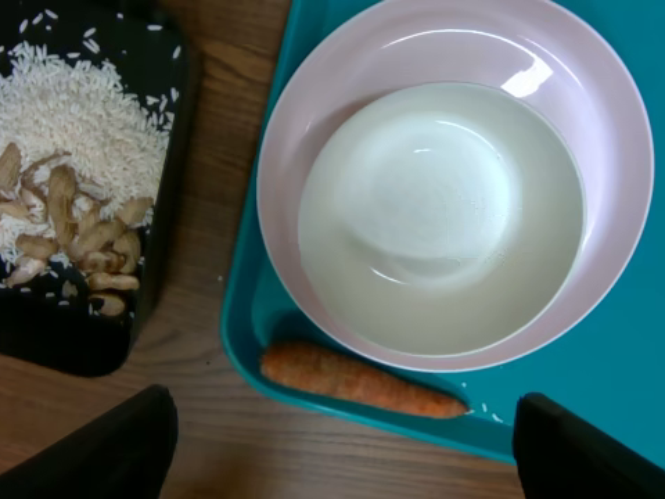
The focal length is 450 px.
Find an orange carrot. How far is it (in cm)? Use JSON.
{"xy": [366, 381], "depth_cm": 24.8}
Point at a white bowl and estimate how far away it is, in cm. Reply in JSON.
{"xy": [456, 208], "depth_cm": 23.8}
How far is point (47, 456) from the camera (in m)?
0.06
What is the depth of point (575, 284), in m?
0.23
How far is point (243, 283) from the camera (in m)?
0.24
